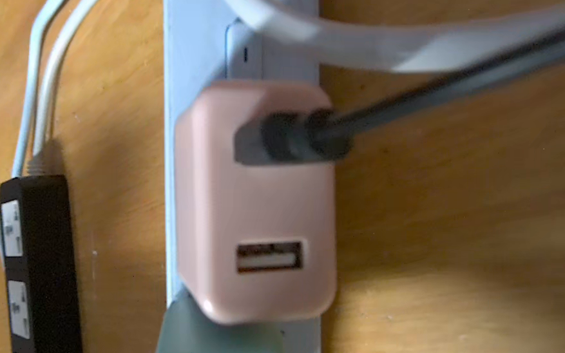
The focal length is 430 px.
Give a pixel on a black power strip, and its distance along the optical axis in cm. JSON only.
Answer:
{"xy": [45, 306], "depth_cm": 24.7}

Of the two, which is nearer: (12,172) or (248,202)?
(248,202)

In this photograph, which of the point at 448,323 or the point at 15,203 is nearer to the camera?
the point at 448,323

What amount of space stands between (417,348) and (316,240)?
0.219 ft

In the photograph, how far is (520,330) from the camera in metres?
0.112

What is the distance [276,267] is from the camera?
78mm

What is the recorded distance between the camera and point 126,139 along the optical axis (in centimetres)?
21.8

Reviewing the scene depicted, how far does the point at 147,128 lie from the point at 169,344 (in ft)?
0.483

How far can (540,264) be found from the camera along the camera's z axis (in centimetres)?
10.9

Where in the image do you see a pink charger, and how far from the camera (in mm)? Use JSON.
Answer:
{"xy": [254, 207], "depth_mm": 76}

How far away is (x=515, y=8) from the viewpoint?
0.367ft

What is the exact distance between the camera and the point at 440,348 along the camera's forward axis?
0.403 feet

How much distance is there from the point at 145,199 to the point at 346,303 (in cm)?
11.5

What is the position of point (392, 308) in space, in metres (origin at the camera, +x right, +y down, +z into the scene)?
(0.031, 0.036, 0.131)

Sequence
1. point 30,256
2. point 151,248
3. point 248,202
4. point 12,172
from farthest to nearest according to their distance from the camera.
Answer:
point 12,172
point 30,256
point 151,248
point 248,202

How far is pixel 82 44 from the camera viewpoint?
24.8 cm

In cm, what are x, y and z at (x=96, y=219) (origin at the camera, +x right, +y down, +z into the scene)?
(-11.2, 2.4, 24.3)

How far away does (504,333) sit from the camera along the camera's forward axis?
114mm
